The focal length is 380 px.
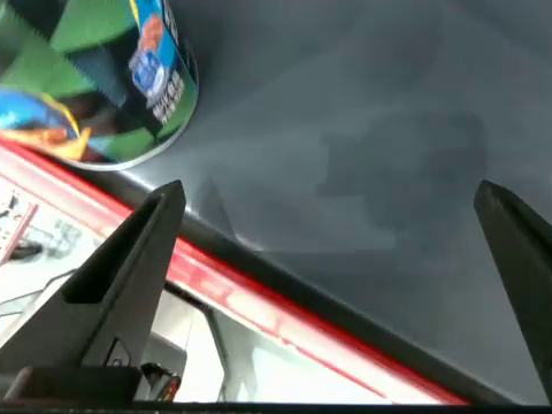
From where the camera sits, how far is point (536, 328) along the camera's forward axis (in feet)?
0.291

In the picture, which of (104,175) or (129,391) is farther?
(104,175)

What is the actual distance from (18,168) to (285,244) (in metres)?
0.111

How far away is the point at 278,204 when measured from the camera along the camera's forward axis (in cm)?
15.1

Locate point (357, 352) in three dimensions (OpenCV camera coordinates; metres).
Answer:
(0.032, 0.057, 0.148)

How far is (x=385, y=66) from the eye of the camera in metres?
0.162

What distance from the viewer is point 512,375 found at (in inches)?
5.69

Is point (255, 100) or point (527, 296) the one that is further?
point (255, 100)

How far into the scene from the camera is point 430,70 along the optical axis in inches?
6.40

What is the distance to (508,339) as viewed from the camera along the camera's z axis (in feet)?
0.480

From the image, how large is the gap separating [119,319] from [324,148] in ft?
0.335

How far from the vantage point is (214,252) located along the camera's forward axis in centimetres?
15.2

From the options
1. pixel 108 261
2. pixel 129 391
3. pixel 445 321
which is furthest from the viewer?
pixel 445 321

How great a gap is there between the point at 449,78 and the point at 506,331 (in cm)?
10.9

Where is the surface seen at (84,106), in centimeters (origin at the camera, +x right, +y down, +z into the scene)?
(-5.1, -2.7, 10.5)

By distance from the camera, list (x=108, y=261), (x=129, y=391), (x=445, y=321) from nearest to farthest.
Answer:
(x=129, y=391)
(x=108, y=261)
(x=445, y=321)

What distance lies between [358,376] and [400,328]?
30 mm

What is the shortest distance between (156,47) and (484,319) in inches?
6.06

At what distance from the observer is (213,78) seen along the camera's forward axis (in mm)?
158

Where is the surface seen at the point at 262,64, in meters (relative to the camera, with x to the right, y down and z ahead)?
(-0.005, -0.060, 0.160)

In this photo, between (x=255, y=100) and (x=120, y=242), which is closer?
(x=120, y=242)

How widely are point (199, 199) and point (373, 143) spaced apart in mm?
75

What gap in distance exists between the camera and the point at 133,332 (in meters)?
0.091
